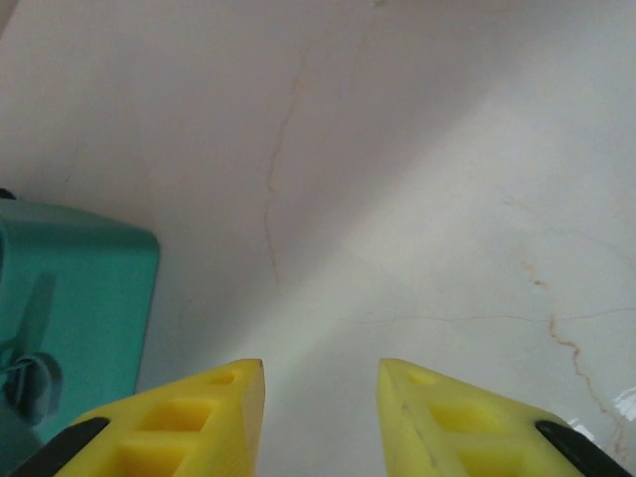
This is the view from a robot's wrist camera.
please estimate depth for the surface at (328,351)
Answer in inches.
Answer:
10.8
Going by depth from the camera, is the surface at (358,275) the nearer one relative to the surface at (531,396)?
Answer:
no
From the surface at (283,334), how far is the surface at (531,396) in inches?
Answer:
6.5
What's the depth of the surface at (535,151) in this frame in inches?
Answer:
8.8
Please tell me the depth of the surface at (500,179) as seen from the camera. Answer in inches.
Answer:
9.1
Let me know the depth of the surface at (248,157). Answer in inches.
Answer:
12.2
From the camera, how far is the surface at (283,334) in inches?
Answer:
11.5
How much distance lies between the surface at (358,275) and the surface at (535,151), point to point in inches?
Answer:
5.2
